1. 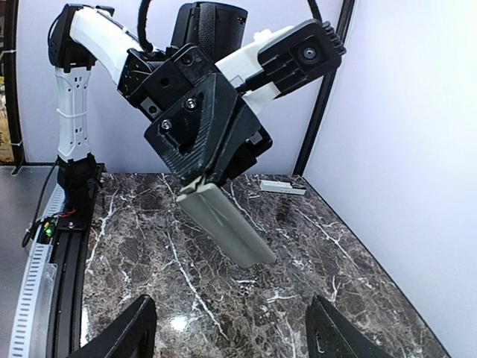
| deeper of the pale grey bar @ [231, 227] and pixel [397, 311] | pixel [397, 311] |
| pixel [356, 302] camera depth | 476 millimeters |
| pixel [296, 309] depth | 447 millimeters |
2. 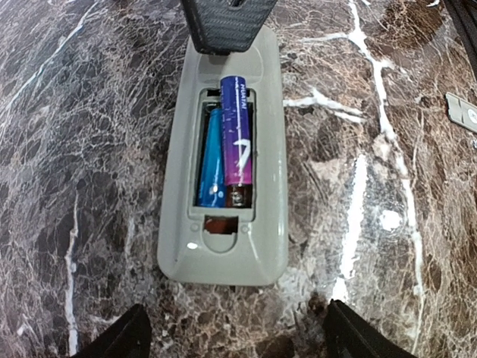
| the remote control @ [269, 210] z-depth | 92 millimeters |
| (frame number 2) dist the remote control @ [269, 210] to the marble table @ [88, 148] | 102 millimeters |
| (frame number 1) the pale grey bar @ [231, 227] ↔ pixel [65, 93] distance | 455 millimeters |
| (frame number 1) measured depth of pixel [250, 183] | 834 millimeters |
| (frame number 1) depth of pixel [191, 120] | 156 millimeters |
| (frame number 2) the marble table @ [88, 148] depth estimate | 124 millimeters |
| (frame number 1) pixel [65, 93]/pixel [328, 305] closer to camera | pixel [328, 305] |
